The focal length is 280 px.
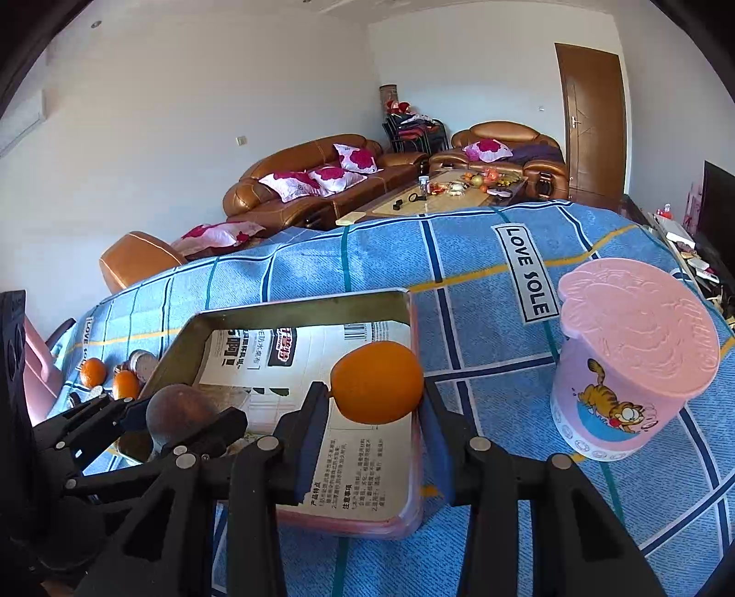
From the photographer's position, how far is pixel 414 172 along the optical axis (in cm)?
280.1

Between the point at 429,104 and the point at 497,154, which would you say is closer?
the point at 497,154

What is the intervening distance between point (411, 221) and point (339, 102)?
364.0 cm

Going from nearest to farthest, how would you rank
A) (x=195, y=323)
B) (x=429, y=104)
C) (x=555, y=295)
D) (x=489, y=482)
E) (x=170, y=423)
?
1. (x=489, y=482)
2. (x=170, y=423)
3. (x=555, y=295)
4. (x=195, y=323)
5. (x=429, y=104)

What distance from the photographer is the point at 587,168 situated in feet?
8.33

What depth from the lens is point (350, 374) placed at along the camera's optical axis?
0.11m

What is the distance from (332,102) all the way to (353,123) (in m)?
0.44

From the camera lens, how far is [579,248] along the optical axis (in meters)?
0.21

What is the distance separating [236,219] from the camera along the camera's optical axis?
198.6cm

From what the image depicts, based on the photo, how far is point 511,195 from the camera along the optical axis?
1398 mm

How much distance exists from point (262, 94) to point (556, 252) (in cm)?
310.2

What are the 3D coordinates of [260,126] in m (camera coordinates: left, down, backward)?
(1.087, -1.879, -2.172)

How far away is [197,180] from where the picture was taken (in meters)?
1.89

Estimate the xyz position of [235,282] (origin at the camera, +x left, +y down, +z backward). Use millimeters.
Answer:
(138, -34, -265)

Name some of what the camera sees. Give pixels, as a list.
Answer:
- embossed pink lid (629,363)

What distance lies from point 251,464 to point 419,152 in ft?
11.99

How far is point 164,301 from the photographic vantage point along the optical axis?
28.3cm

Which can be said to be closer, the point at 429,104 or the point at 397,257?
the point at 397,257
